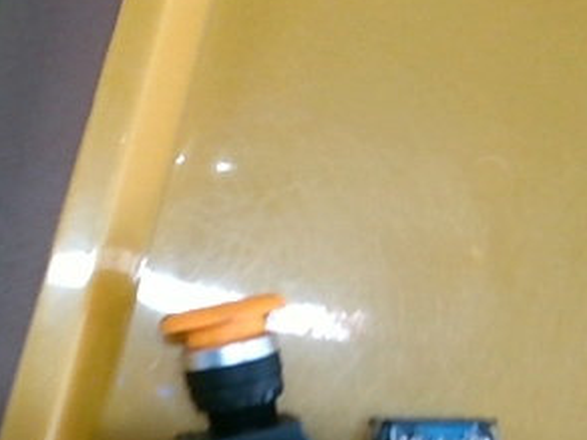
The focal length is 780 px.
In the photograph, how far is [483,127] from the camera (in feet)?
0.906

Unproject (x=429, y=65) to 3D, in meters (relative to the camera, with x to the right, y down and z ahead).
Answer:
(0.047, -0.054, 0.277)

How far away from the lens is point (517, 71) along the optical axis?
0.926ft

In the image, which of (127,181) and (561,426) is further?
(561,426)

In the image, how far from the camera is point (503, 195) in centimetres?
27.3

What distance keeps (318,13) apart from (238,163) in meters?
0.061

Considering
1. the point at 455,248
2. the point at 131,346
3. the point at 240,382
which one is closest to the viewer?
the point at 240,382

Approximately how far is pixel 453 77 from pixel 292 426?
0.135 meters

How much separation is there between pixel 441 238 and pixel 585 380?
69mm

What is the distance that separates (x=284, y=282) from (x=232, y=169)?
41mm

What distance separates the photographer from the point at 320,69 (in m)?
0.271

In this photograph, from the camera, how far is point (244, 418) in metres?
0.224

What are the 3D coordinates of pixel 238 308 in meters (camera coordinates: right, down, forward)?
(-0.016, 0.026, 0.228)

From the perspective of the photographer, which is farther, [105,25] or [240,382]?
[105,25]

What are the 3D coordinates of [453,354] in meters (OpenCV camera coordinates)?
(0.053, 0.045, 0.261)

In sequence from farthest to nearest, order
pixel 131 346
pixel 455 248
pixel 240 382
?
pixel 455 248 → pixel 131 346 → pixel 240 382

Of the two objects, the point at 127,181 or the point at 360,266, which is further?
the point at 360,266

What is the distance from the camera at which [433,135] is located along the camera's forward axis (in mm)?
273

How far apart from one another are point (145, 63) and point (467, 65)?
115 millimetres

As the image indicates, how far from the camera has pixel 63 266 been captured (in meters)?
0.220

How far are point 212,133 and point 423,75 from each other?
77mm

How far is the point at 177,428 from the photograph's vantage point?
0.796ft

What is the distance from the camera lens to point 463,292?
0.265 metres
